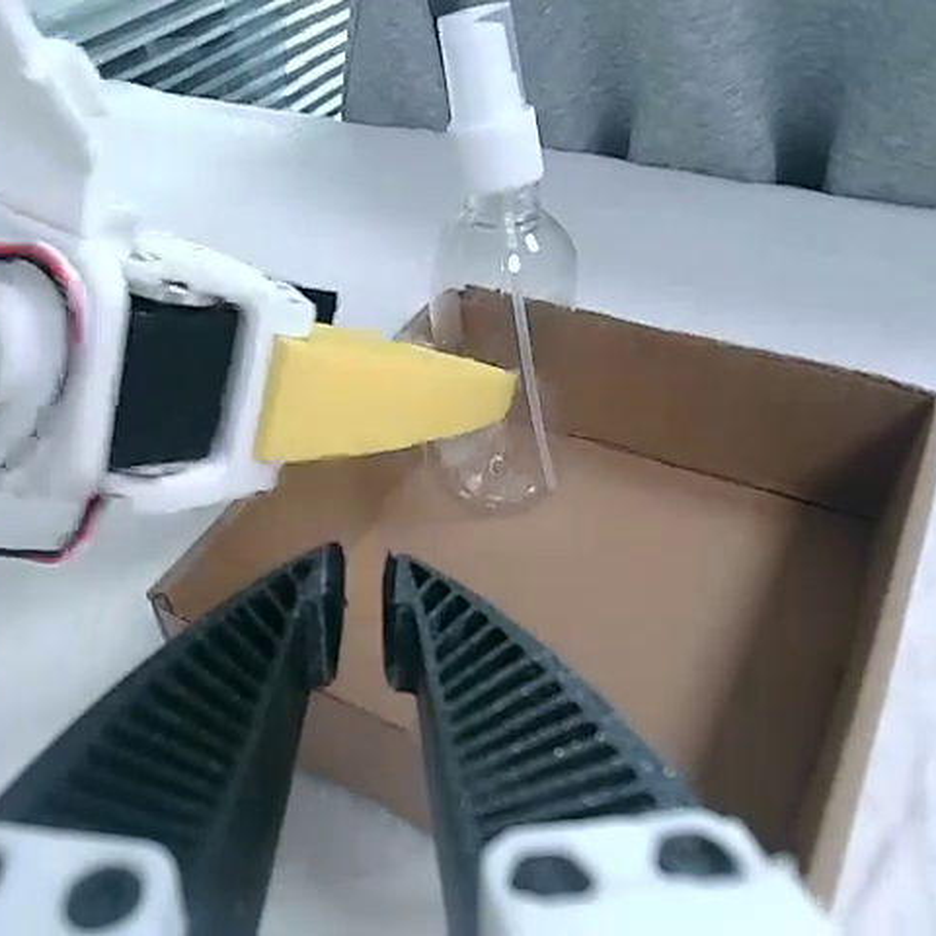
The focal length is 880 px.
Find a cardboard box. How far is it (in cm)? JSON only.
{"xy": [716, 564], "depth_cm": 28.9}
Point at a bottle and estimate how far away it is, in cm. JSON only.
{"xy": [504, 254], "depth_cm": 23.7}
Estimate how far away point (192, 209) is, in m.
0.561
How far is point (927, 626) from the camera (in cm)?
26.7
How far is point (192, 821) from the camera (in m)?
0.087
